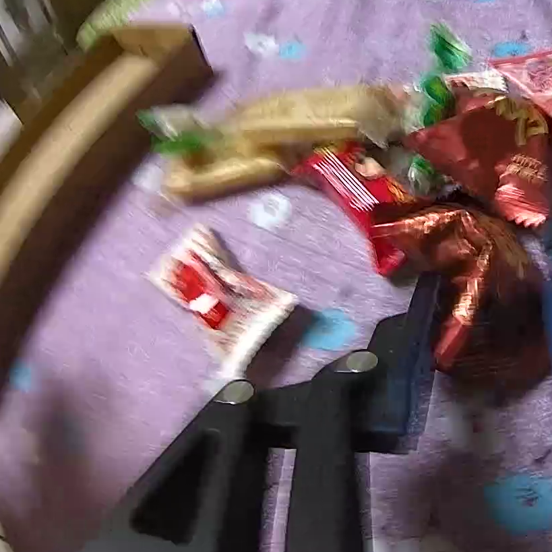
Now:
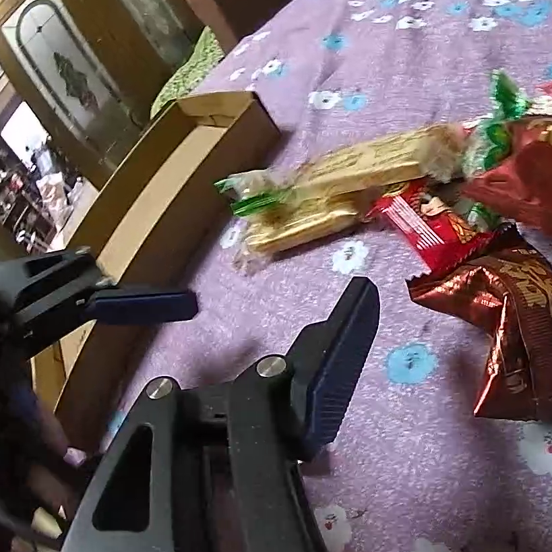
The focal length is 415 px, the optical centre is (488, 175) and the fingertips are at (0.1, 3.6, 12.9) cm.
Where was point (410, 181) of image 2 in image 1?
[345, 139]
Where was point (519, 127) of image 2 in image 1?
[466, 95]
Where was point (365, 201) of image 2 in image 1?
[292, 153]
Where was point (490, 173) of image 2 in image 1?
[430, 130]
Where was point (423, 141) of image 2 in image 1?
[362, 101]
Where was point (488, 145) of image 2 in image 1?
[427, 101]
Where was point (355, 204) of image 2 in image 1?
[281, 155]
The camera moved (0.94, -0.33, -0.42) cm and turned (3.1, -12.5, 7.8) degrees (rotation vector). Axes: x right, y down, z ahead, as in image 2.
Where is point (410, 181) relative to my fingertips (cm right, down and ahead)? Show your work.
Same point in image 1: (345, 139)
Lens distortion: too large to triangulate
Depth by eye ≈ 17.0 cm
Right of the camera = (x - centre x) * depth / focal length = (410 - 488) * 17.0 / 415 = -3.2 cm
Down from the camera = (y - centre y) * depth / focal length = (181 - 175) * 17.0 / 415 = 0.2 cm
Offset = (right, down, depth) - fingertips = (-3.2, 0.2, 17.0) - (0.1, 3.6, 12.9) = (-3.3, -3.4, 4.1) cm
Between the fingers? no
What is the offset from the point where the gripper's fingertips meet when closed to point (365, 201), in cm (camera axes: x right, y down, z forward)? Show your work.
Same point in image 1: (292, 153)
Lens distortion: too large to triangulate
Depth by eye ≈ 18.2 cm
Right of the camera ≈ -5.6 cm
Down from the camera ≈ 1.2 cm
Offset = (right, down, depth) - fingertips = (-5.6, 1.2, 18.2) - (0.1, 3.6, 12.9) = (-5.7, -2.4, 5.3) cm
Between the fingers? no
